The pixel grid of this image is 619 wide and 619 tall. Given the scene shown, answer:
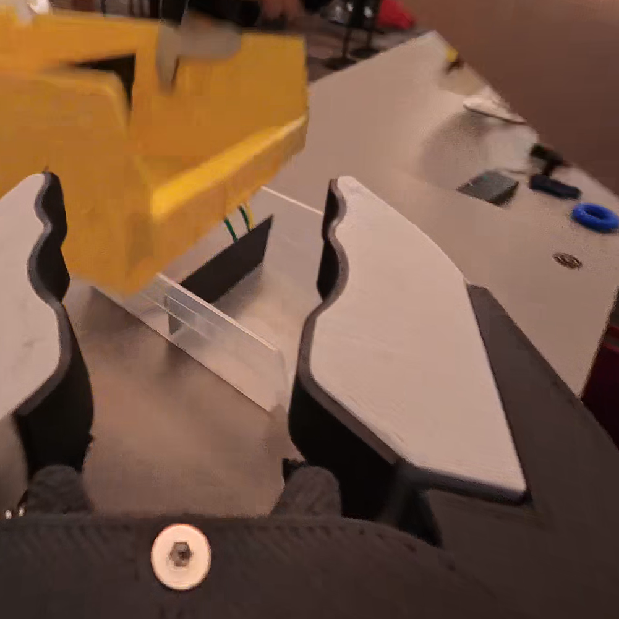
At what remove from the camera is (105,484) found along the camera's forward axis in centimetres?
42.7

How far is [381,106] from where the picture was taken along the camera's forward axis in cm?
122.9

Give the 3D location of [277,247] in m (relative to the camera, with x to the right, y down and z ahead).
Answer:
(-0.044, -0.085, 0.650)

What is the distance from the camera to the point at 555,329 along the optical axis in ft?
2.241

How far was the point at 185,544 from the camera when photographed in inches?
2.22

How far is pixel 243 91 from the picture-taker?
1.146 ft

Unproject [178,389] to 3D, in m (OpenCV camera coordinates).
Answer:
(-0.134, 0.076, 0.507)

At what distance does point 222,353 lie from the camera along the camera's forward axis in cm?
51.6

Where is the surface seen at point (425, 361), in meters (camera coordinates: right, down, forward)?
(0.016, 0.006, 0.084)

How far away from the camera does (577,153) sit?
0.307 meters

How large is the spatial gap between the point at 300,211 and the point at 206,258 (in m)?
0.144

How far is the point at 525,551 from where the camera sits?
0.067 meters

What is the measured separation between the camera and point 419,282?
0.319ft
